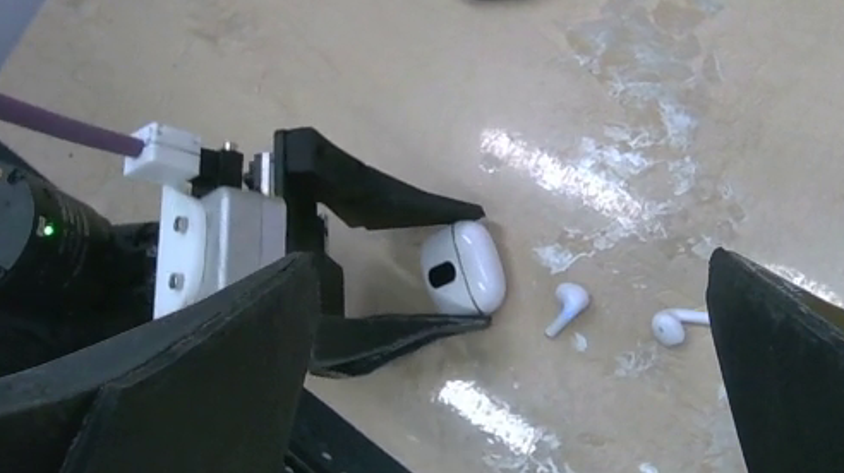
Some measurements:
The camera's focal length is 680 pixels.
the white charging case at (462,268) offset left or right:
left by 3 cm
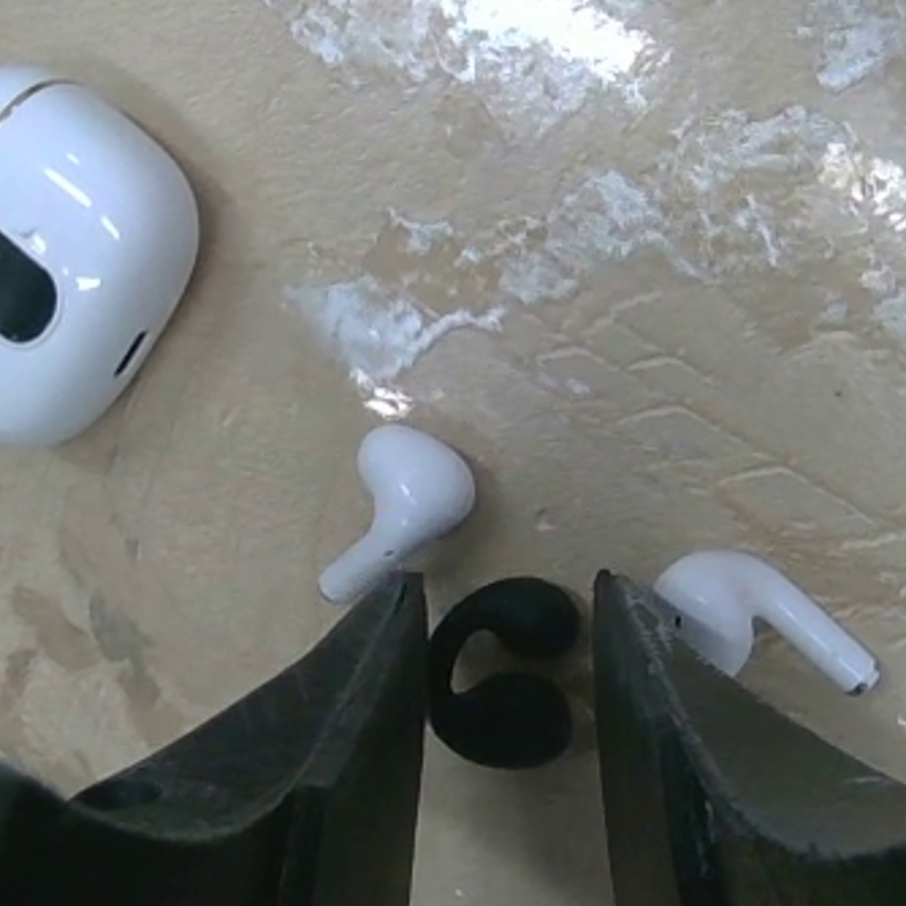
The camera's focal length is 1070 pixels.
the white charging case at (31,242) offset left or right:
left by 7 cm
